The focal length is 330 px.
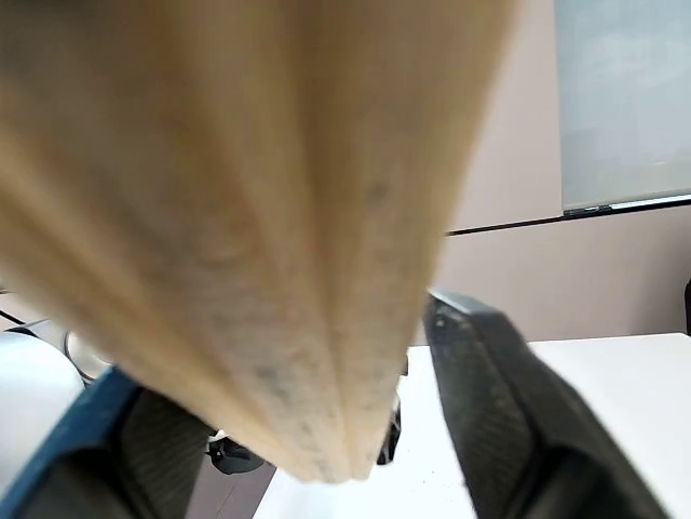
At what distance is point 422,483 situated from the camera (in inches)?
17.22

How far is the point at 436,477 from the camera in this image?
44.3 cm

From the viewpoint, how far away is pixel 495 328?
66 mm

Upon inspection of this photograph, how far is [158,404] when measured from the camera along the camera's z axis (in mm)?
62

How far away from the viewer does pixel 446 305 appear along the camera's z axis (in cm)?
7.5

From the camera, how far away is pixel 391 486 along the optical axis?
44.2 cm

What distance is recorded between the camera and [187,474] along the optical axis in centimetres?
6.8
